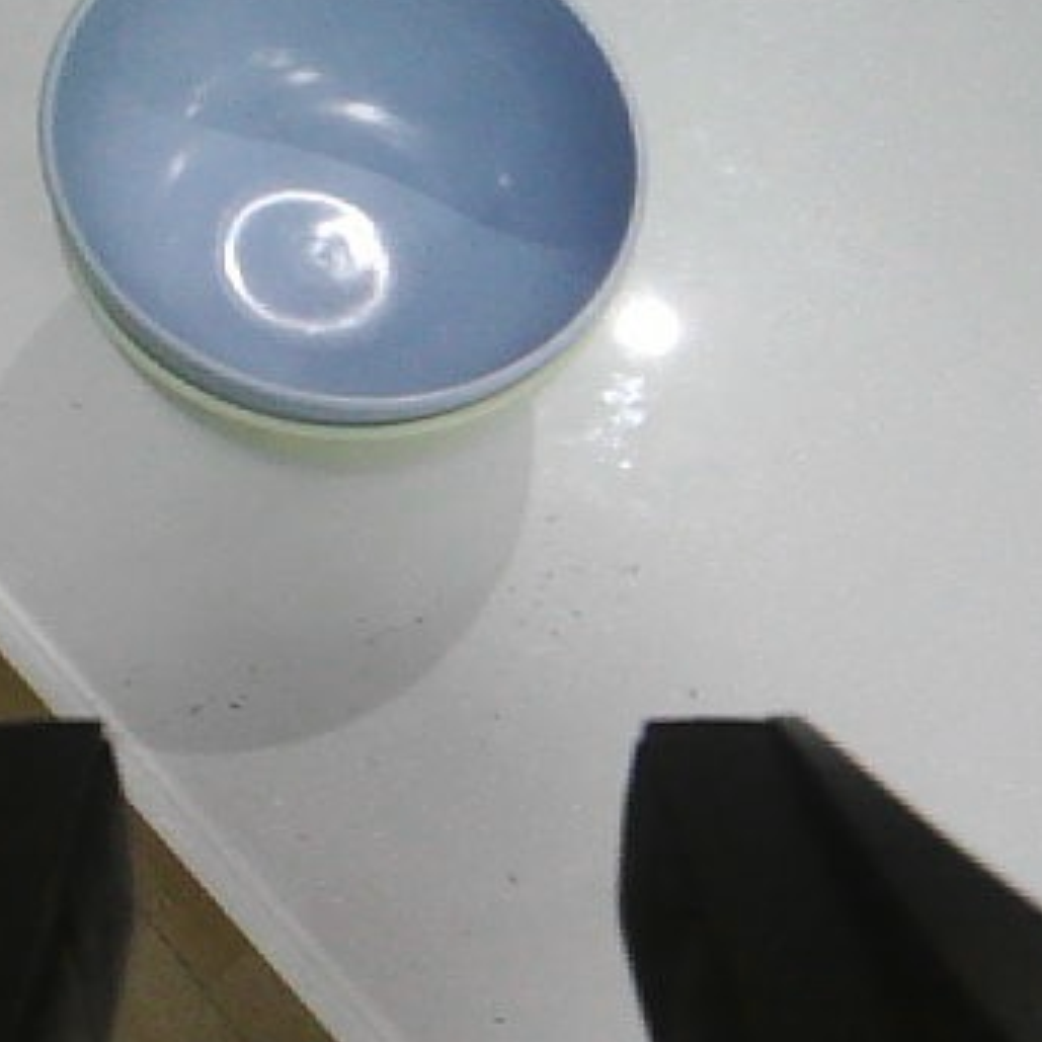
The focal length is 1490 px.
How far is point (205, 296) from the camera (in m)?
0.366
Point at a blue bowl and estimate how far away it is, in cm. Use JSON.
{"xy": [338, 147], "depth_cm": 38.8}
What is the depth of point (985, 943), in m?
0.082
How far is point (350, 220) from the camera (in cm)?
38.5
